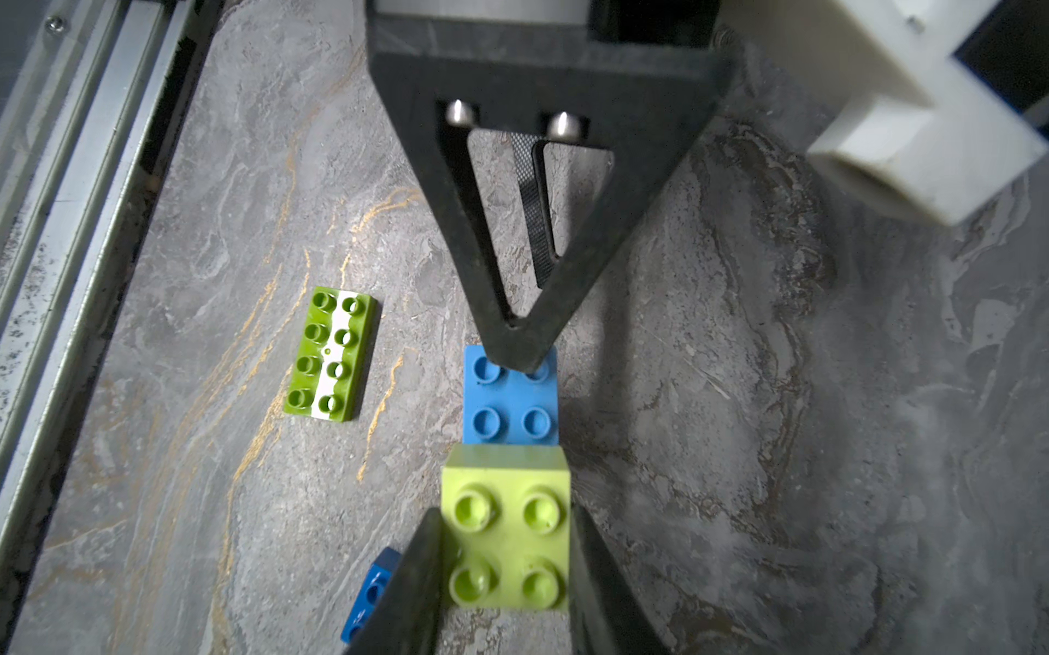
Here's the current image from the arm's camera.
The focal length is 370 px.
How wide should I open the fingers to get around the lime green brick seen at (x=340, y=317), in centimeters? Digits only. 3.4
distance camera the lime green brick seen at (x=340, y=317)
Measure in centimeters. Digits only. 19.5
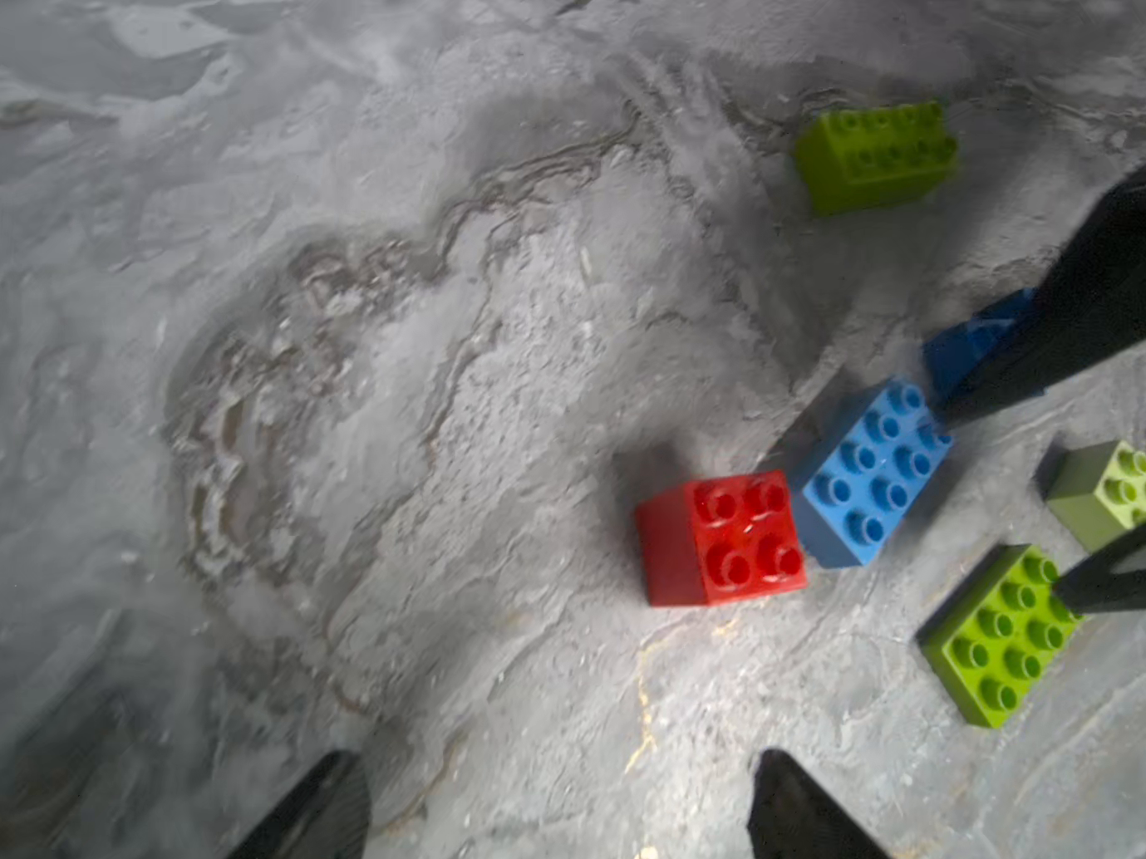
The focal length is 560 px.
distance camera the light blue brick seen at (x=858, y=483)
Measure in centimeters. Digits only. 18.9
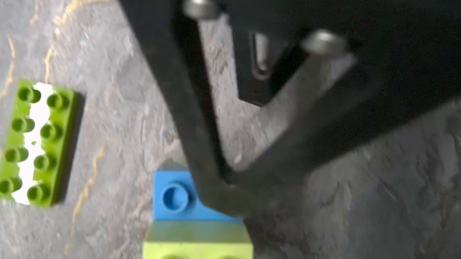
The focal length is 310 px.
distance camera the lime green brick seen at (x=39, y=136)
Measure in centimeters. Digits only. 16.7
